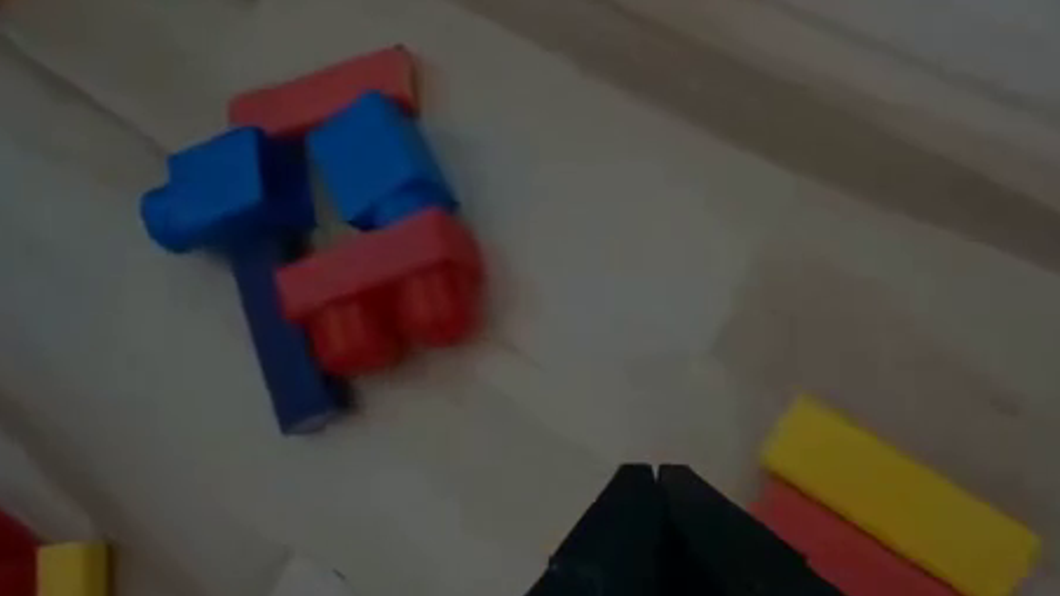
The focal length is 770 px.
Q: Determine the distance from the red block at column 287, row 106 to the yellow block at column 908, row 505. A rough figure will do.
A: Approx. 10 inches
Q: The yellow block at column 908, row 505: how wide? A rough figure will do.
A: Approx. 1 inch
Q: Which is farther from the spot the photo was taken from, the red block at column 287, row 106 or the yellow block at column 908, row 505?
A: The red block
